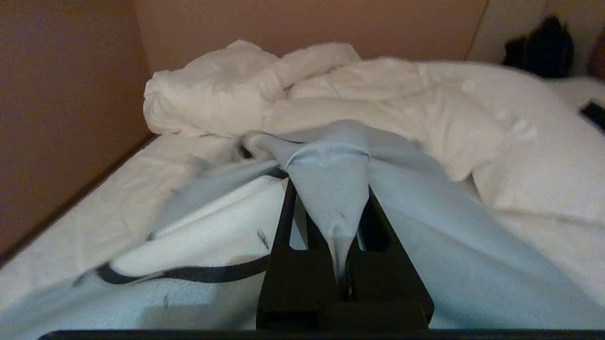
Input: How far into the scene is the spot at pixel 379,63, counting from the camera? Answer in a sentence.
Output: The distance between the lens and the spot at pixel 379,63 is 1382 mm.
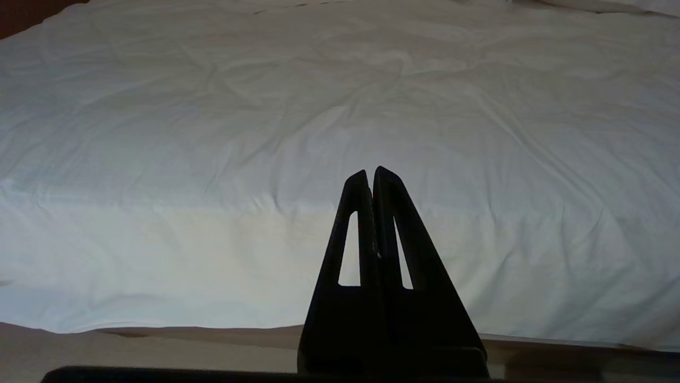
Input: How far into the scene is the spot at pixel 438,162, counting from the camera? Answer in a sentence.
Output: The distance between the lens and the spot at pixel 438,162 is 392 mm.
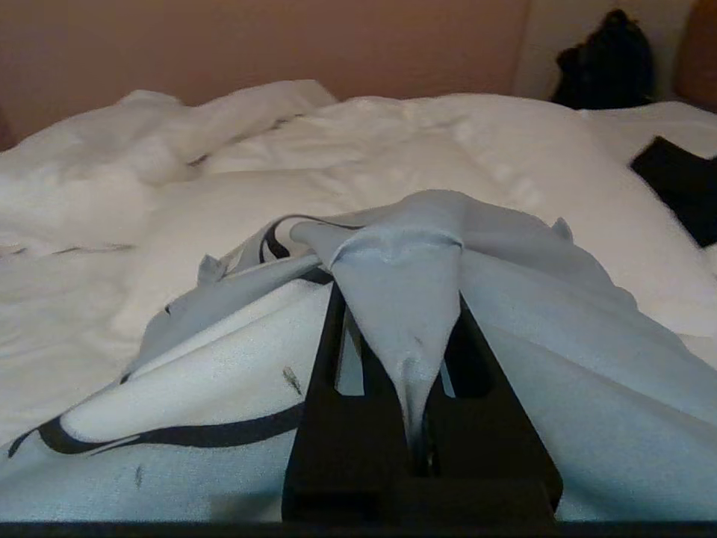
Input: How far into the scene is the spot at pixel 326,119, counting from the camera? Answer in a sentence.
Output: The distance between the lens and the spot at pixel 326,119 is 1411 mm.
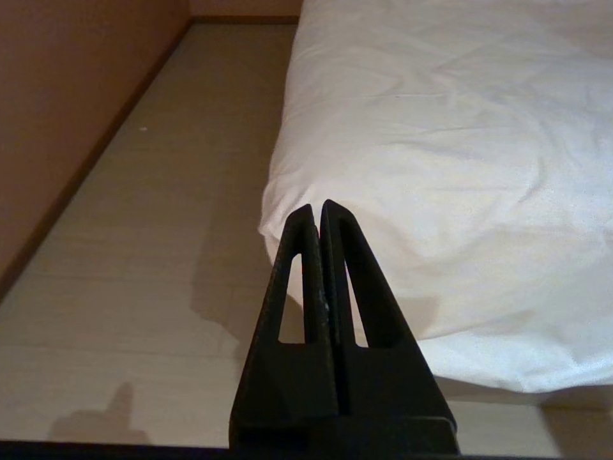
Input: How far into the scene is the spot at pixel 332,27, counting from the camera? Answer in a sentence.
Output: The distance between the lens and the spot at pixel 332,27 is 712 mm.
